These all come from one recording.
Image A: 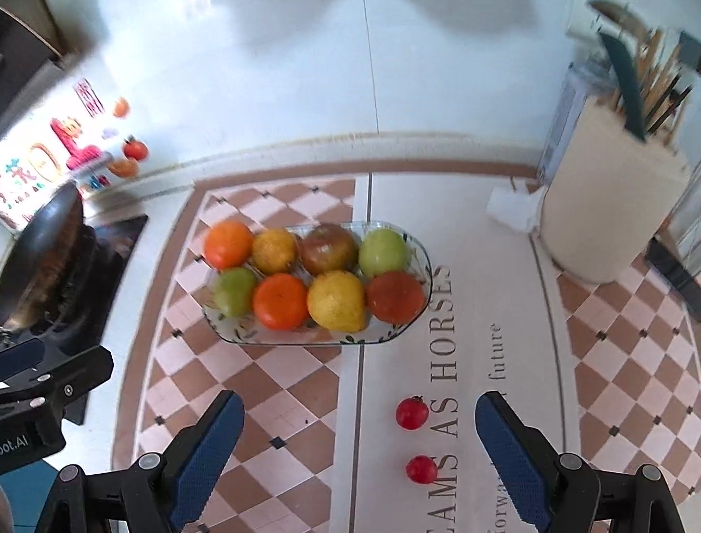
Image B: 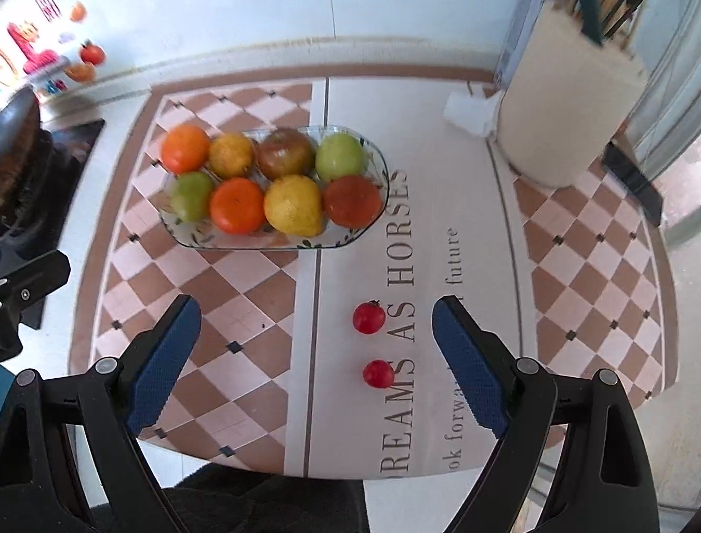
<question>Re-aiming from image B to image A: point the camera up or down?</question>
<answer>up</answer>
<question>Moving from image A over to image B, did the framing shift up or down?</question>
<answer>down</answer>
